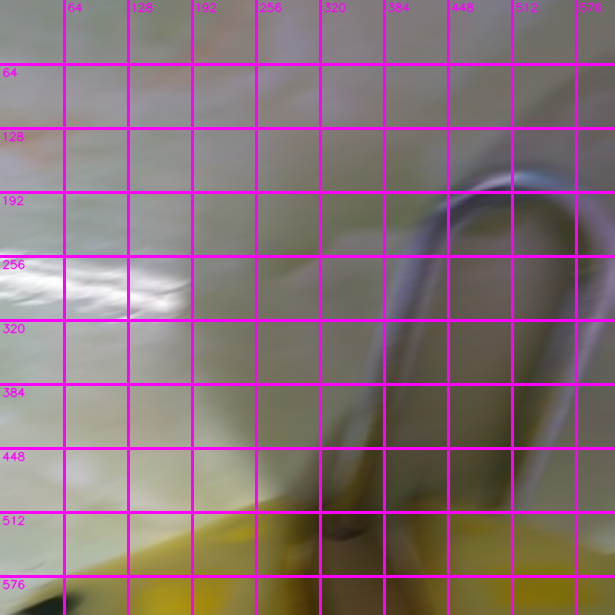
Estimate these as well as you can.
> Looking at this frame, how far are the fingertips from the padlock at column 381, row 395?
About 2.5 centimeters.
